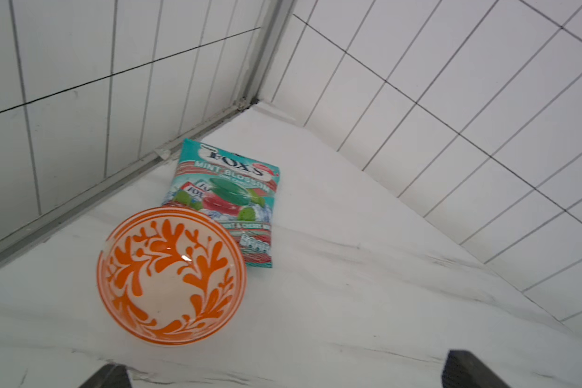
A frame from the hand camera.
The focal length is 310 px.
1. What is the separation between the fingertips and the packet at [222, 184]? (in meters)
0.282 meters.
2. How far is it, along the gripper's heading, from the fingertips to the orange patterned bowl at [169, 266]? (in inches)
Approximately 6.4 inches.
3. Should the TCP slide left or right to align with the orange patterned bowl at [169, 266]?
For the orange patterned bowl at [169, 266], it's left.
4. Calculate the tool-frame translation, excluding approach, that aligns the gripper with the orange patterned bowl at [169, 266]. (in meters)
Move 0.088 meters to the left and 0.093 meters down.
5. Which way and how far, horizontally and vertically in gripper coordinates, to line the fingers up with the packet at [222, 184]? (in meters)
The in-plane displacement from the gripper axis to the packet at [222, 184] amounts to 0.052 meters to the left and 0.067 meters down.
